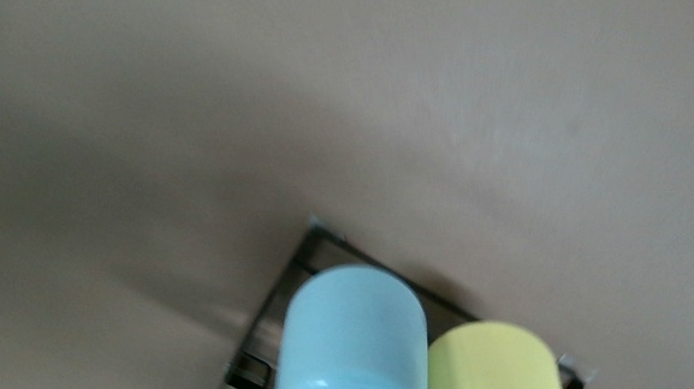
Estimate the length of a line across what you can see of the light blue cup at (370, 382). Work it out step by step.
Actual span ≈ 6.4 cm
Endpoints: (277, 379), (426, 385)
Span in pixels = √((426 - 277)² + (385 - 379)²) = 149 px
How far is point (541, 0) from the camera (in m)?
0.283
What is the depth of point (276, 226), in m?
0.316
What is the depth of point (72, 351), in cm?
33.7
